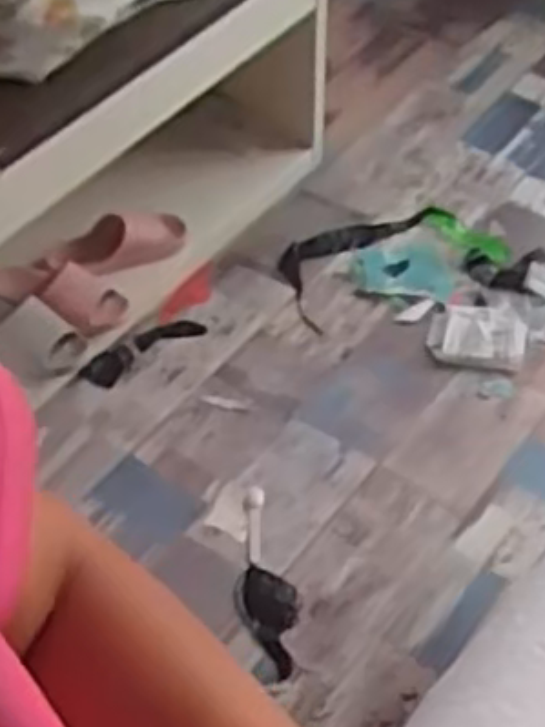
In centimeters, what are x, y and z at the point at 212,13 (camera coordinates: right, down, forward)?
(-8.8, -52.8, 176.2)

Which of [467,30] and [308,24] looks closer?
[308,24]

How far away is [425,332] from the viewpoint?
1.958m

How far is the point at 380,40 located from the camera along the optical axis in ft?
8.177

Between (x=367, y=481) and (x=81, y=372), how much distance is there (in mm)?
531

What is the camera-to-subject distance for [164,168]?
220.7 cm

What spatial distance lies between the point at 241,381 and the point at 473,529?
49.0 cm

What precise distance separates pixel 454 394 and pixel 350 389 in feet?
0.593

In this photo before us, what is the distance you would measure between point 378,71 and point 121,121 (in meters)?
0.935

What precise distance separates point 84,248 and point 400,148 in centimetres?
70.9

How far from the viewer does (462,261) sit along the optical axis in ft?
6.776

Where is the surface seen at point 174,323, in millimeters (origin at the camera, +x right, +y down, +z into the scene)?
(-171, -67, 1987)

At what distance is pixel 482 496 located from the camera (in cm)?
171.2

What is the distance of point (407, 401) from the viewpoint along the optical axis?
1.881m

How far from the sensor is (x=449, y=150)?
7.530ft

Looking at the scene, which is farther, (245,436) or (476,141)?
(476,141)

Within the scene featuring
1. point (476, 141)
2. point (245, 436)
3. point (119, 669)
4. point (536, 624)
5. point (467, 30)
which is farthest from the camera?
point (467, 30)

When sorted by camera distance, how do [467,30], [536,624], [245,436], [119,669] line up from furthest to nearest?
[467,30]
[245,436]
[536,624]
[119,669]

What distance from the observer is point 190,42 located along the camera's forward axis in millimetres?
1737

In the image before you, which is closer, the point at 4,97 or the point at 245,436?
the point at 4,97

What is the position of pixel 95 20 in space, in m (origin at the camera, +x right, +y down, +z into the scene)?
(-0.244, -0.475, 1.631)

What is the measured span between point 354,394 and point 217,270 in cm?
34.2

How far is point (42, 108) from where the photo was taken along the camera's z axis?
5.313 feet
